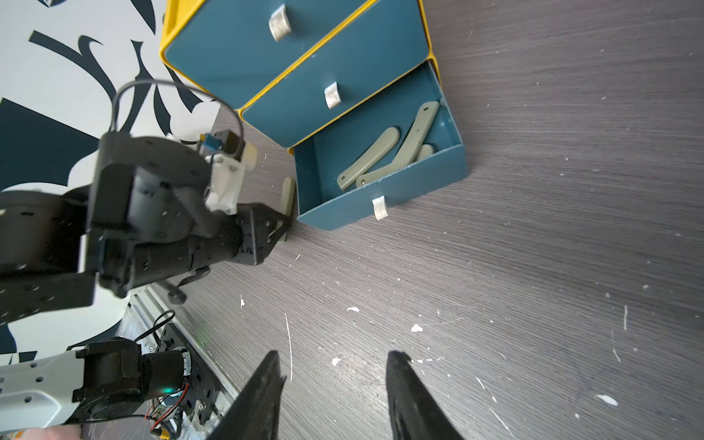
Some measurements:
Input: What's the depth to the bottom teal drawer seen at (331, 206)?
A. 868 mm B. 590 mm C. 400 mm D. 272 mm
Output: D. 272 mm
Input: Determine the left-right offset of the bottom teal drawer seen at (331, 206) from the fingertips. A rough figure will do.
Output: 12 mm to the left
